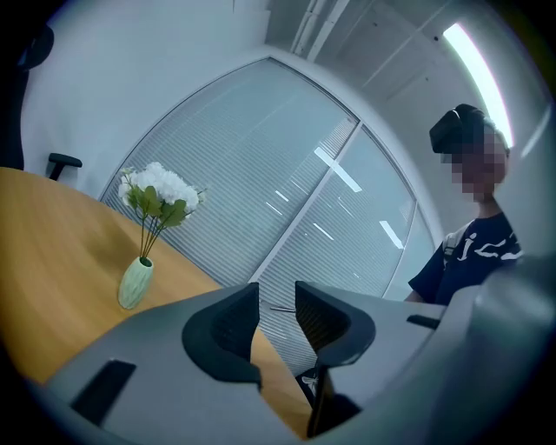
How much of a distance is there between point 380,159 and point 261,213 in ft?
3.899

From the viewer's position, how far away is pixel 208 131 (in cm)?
64.3

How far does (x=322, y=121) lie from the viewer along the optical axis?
0.826 m

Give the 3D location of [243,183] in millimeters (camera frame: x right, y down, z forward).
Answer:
(-180, -200, 686)

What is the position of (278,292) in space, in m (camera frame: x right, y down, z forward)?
(0.009, 0.413, 0.700)

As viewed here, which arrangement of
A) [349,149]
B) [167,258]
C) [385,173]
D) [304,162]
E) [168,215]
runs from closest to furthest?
[168,215], [167,258], [304,162], [349,149], [385,173]

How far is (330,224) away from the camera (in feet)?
2.611

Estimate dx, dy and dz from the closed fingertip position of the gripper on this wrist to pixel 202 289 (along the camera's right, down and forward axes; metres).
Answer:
(-0.306, 0.226, 0.344)

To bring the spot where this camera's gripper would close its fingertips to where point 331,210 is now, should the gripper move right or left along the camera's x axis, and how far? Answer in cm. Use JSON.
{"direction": "right", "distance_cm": 34.0}

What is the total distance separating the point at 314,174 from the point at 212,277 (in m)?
0.848

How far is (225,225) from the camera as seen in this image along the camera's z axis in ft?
2.162

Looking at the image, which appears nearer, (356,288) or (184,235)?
(184,235)

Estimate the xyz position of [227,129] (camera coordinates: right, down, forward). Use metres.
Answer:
(-0.299, -0.552, 0.670)

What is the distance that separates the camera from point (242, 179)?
686mm

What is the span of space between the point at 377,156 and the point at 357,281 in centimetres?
110.0

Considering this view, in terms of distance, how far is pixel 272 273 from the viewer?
2.283 ft

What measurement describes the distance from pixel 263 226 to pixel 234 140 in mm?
531

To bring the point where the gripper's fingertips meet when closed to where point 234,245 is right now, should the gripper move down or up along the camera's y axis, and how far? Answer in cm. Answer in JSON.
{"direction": "down", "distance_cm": 7.8}

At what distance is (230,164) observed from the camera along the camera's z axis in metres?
0.672

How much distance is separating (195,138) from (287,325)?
127.9 centimetres

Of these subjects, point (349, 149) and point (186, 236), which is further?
point (349, 149)

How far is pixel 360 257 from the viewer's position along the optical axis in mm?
857

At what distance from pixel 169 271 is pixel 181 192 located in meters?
0.409

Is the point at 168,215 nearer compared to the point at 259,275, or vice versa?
the point at 168,215

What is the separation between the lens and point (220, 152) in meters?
0.660

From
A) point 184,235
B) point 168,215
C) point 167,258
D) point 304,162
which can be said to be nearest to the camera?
point 168,215

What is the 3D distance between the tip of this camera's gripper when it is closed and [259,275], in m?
0.617
